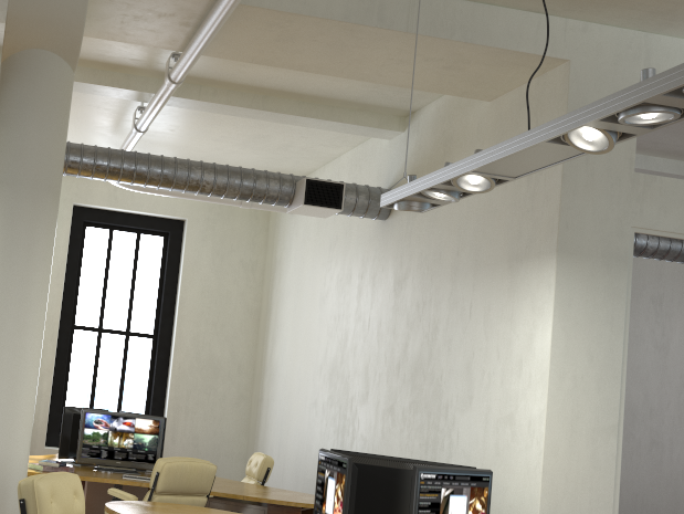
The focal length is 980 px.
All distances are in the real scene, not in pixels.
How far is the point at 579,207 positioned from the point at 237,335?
22.8ft

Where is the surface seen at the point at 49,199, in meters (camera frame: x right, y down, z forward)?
(-1.93, -0.40, 6.36)

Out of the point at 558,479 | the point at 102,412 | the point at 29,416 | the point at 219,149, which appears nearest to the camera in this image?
the point at 29,416

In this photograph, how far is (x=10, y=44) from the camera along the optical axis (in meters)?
6.32

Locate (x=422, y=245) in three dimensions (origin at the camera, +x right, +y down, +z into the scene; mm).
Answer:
(693, -95, 9240)

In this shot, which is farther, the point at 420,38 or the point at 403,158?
the point at 403,158

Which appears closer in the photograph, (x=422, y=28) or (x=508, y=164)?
(x=508, y=164)

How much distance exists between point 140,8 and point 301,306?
19.4 ft

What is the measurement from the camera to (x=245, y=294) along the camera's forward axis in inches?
536

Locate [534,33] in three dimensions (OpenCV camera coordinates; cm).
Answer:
(129, -155, 742)

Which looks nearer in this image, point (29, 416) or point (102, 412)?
point (29, 416)

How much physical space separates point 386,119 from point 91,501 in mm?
4911

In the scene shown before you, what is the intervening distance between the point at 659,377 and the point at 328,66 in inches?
300

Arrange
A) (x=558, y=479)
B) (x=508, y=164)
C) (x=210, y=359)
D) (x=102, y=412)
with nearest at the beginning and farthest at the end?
(x=508, y=164), (x=558, y=479), (x=102, y=412), (x=210, y=359)

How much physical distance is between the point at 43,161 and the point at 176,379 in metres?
7.17

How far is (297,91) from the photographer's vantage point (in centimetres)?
935

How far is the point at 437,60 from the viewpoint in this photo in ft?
24.9

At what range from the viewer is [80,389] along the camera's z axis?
2019 centimetres

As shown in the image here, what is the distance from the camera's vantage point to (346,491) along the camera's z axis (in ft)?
16.1

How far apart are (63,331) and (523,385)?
24.0 ft

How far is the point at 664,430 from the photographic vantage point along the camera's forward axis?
43.7ft

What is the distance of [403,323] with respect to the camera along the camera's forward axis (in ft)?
30.7

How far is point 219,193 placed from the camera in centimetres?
945
